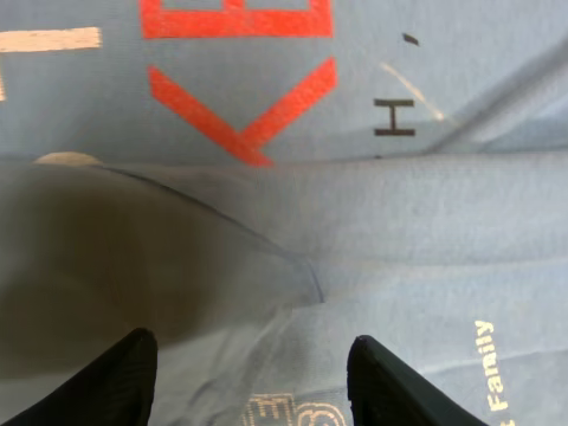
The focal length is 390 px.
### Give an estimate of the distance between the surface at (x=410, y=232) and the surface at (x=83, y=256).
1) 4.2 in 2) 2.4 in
1

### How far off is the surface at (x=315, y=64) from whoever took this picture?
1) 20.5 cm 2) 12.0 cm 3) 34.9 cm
2

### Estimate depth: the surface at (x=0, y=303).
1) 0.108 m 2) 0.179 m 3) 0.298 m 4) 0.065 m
1

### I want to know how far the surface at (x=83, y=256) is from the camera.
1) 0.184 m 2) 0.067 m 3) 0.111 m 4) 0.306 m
3

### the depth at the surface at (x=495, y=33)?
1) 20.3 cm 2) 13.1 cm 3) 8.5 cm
2

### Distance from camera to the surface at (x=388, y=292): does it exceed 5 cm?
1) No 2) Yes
2

